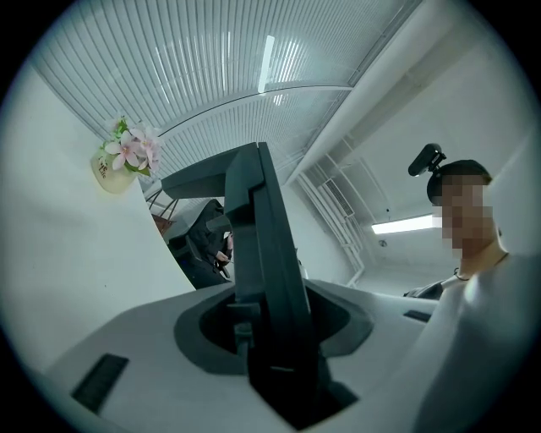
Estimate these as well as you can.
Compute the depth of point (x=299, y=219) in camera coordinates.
2.710 m
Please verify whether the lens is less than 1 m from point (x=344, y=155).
No
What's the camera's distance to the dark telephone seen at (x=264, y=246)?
0.080 m
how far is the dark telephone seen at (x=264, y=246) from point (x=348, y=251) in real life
3.193 m
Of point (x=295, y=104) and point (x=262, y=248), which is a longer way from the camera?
Point (x=295, y=104)
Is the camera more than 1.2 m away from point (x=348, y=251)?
Yes
